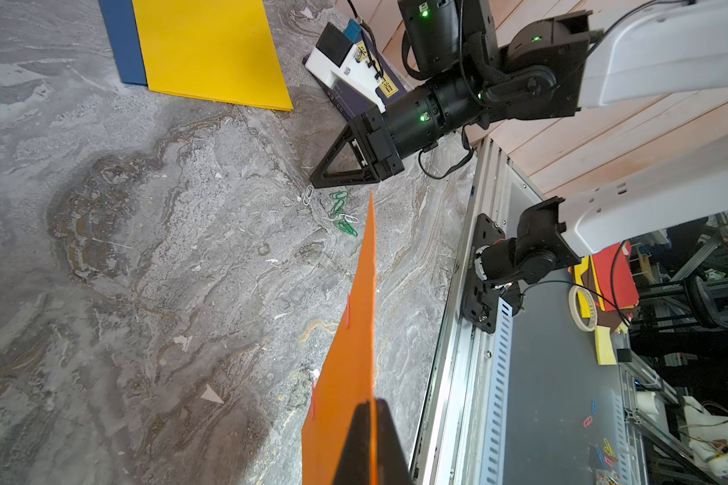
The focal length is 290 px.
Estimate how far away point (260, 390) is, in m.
0.26
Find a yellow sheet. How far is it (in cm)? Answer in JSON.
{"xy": [208, 49], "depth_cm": 33.0}
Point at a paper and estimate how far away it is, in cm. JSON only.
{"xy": [606, 359], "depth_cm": 60.4}
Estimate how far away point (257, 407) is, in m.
0.26
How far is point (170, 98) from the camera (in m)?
0.29
